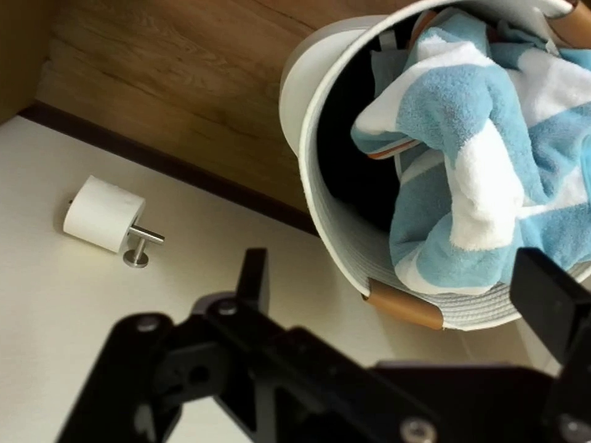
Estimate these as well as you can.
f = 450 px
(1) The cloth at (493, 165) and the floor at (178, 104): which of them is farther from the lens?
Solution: the floor
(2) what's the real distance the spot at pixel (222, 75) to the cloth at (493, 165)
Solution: 1.006m
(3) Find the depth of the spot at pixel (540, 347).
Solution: 0.746m
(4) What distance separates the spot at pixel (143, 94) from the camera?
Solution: 1.261m
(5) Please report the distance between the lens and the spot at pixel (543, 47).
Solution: 0.493m
